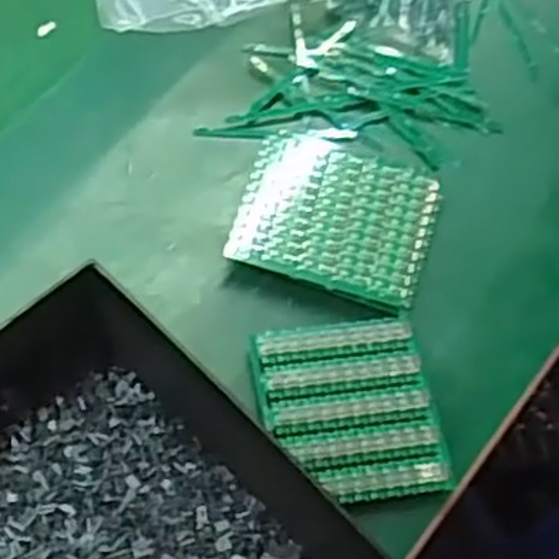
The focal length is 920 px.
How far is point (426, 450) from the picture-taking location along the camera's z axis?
1.420 feet

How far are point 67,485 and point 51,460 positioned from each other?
13 millimetres

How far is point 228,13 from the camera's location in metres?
0.51

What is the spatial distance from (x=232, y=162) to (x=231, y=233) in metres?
0.05

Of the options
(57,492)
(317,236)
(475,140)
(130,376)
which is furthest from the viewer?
(475,140)

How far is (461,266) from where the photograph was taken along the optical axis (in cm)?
49.0

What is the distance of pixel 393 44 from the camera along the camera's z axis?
0.56m

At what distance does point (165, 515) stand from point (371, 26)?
320mm

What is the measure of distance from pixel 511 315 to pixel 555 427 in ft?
1.32

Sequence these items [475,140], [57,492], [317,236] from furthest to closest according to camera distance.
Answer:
[475,140] > [317,236] > [57,492]

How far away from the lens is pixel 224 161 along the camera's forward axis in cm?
50.7

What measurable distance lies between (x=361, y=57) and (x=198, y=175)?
123 mm

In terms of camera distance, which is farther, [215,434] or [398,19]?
[398,19]

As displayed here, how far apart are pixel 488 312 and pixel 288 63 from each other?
0.18 metres

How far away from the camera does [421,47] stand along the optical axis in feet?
1.83

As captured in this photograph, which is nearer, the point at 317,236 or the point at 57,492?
the point at 57,492

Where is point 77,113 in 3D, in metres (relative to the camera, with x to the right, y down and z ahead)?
(-0.113, -0.092, 0.515)

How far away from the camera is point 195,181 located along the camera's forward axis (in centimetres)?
50.1

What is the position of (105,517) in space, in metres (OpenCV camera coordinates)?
(-0.071, 0.097, 0.366)

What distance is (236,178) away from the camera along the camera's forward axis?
1.646ft

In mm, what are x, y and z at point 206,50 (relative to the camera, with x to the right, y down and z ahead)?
(-43, -133, 550)

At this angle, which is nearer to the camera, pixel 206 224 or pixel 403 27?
pixel 206 224

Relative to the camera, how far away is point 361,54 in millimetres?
550
